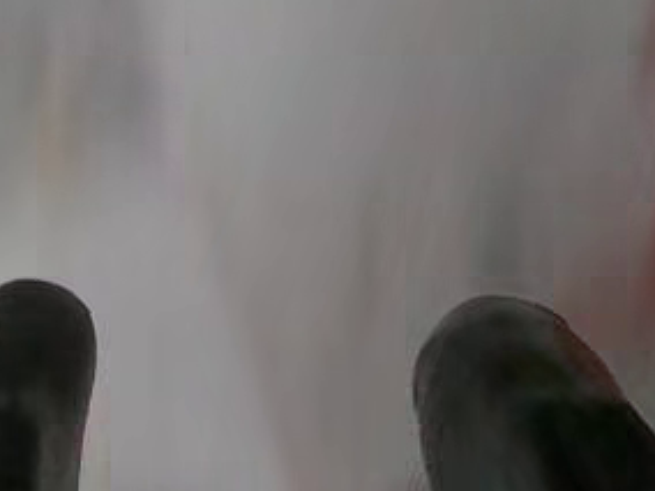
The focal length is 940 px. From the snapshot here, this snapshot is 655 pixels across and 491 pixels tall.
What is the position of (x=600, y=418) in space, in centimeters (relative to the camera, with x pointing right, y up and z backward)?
(2.2, -1.4, -7.8)

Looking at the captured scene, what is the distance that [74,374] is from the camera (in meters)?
0.09

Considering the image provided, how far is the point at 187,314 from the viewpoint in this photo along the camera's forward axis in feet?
1.89

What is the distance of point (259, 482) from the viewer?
551 mm

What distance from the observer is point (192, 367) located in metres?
0.57

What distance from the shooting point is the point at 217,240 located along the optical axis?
59.4 centimetres

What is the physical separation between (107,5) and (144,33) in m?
0.04

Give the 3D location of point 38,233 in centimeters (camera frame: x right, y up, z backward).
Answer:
(-18.8, 0.8, -58.6)

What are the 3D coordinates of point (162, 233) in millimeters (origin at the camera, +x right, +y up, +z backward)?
(-106, 7, -591)

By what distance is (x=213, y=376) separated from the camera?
1.859 feet

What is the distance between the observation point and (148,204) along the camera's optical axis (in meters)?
0.60

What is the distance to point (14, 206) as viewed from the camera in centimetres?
59.4

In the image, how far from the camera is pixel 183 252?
589 millimetres
